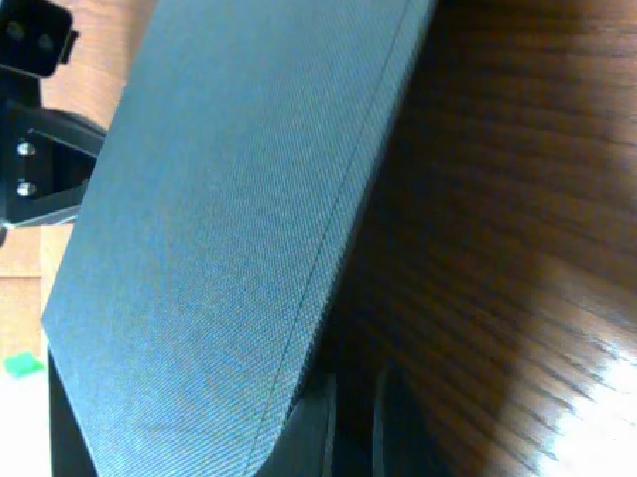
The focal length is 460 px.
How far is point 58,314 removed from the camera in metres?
0.192

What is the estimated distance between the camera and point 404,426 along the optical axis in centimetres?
7.0

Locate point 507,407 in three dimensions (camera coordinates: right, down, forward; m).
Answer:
(0.051, 0.045, 0.121)

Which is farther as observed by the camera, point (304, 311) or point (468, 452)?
point (468, 452)

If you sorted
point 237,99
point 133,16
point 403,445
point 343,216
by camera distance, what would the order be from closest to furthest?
point 403,445, point 343,216, point 237,99, point 133,16

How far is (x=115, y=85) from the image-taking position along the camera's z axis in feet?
1.352

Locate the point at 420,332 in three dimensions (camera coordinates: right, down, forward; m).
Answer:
(0.032, 0.030, 0.144)

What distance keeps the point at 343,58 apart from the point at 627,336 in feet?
0.291

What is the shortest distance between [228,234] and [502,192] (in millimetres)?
73

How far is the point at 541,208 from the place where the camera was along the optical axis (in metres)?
0.111

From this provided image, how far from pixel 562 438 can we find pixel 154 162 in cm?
15.5

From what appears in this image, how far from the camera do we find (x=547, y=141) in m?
0.109

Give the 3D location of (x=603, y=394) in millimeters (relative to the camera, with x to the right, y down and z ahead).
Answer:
(65, 35, 101)

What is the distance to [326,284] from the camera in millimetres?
94

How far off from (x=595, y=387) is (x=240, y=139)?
4.29 inches

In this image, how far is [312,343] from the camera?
9.3 cm

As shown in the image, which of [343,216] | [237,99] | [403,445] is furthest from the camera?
[237,99]

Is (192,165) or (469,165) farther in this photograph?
(192,165)

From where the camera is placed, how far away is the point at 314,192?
0.103 m

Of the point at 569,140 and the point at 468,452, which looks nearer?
the point at 569,140

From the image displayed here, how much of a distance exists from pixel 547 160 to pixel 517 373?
0.181ft

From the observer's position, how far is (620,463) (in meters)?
0.099

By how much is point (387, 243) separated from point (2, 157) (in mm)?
209
